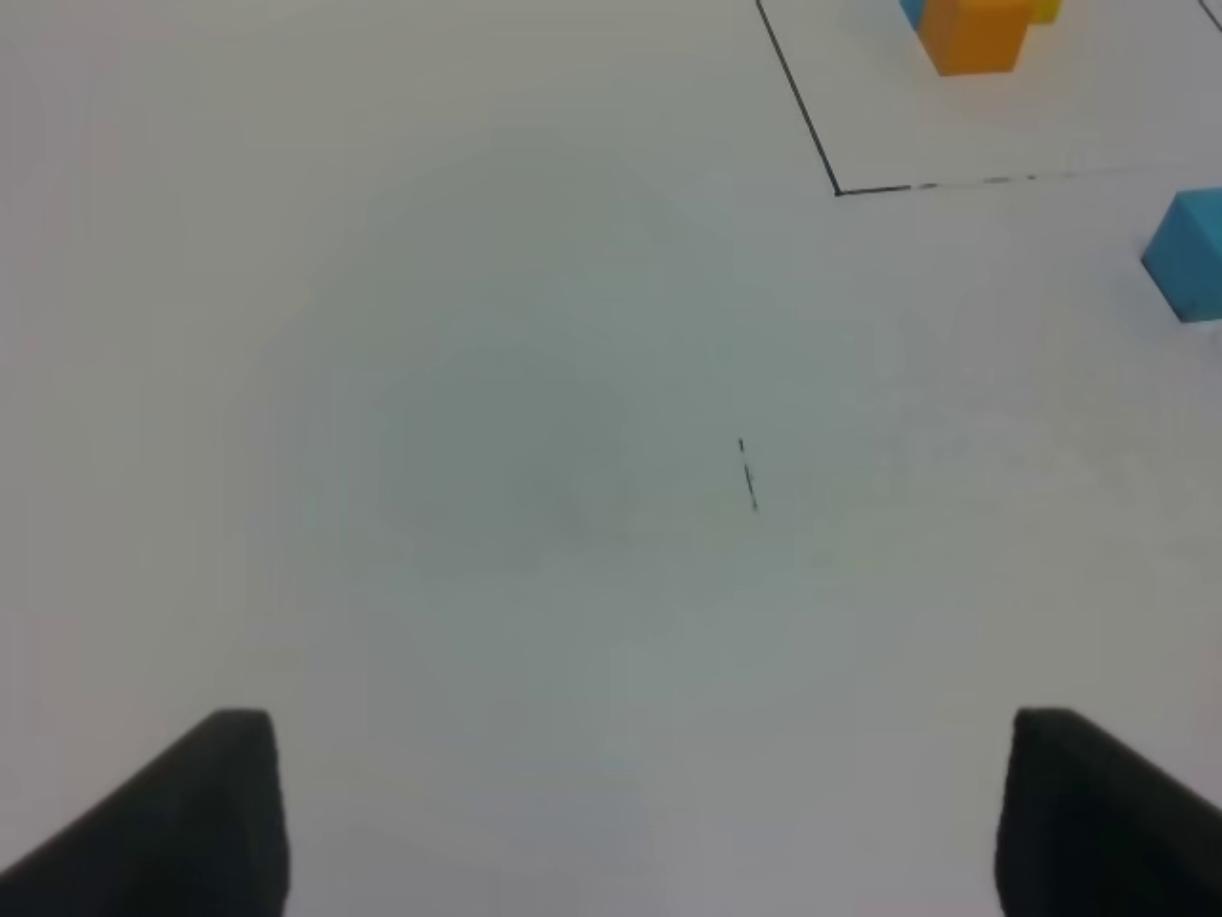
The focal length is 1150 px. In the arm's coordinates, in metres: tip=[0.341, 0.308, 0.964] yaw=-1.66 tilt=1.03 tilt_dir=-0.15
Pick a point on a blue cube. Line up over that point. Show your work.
Blue cube: pixel (1180, 258)
Spot straight below the gripper: below the image
Error right in the image ≈ 0.253 m
Error up in the image ≈ 0.305 m
Image right, in the arm's axes = (cos(yaw), sin(yaw)) = (cos(-1.66), sin(-1.66)) = (-0.089, -0.996)
Image up, in the arm's axes = (-sin(yaw), cos(yaw)) = (0.996, -0.089)
Move = error right × image right + error up × image up = 0.253 × (-0.089, -0.996) + 0.305 × (0.996, -0.089) = (0.281, -0.279) m
Target = tip + move = (0.341, 0.308) + (0.281, -0.279) = (0.622, 0.029) m
Distance to move = √(0.281² + (-0.279)²) = 0.396 m
Lined up already (within 0.02 m)? 0.396 ≥ 0.02, so no
